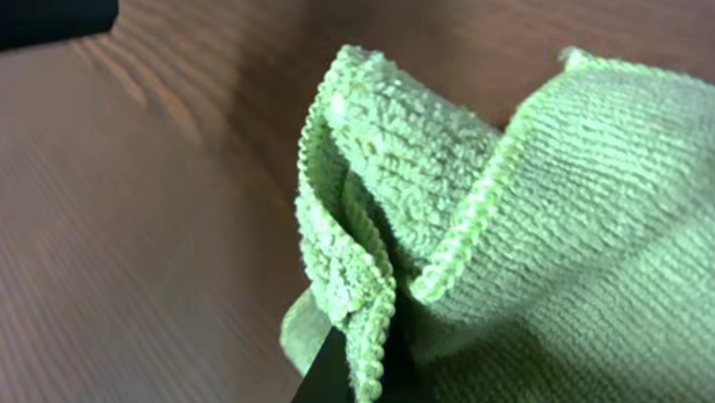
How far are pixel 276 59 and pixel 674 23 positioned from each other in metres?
0.181

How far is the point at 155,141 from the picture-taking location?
248 mm

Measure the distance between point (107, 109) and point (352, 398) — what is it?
0.276m

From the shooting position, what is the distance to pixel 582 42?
6.92 inches

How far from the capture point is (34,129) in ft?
0.976

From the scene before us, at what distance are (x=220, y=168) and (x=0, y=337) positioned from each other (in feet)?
0.499

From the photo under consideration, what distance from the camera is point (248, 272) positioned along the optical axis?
0.195 m

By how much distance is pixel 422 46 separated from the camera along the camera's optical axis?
8.03 inches

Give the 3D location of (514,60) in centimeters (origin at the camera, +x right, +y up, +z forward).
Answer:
(6.7, 6.0, 18.4)

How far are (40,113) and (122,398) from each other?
0.216m

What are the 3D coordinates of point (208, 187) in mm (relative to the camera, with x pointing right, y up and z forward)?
(-75, 7, 221)

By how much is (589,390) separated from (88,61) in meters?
0.344

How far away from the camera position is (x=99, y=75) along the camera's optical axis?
0.959 ft

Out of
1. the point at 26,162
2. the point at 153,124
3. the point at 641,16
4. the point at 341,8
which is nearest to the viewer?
the point at 641,16

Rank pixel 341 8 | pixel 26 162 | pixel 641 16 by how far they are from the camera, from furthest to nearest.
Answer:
pixel 26 162 > pixel 341 8 > pixel 641 16

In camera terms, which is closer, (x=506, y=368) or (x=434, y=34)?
(x=506, y=368)

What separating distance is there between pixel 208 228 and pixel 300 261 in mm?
56

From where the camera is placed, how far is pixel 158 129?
251mm

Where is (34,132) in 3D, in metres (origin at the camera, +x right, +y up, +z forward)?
(-0.219, 0.047, 0.296)

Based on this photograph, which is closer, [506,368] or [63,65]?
[506,368]

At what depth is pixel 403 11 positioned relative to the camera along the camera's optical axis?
21.6 centimetres

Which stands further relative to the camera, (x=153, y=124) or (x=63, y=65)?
(x=63, y=65)

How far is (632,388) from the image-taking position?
101mm
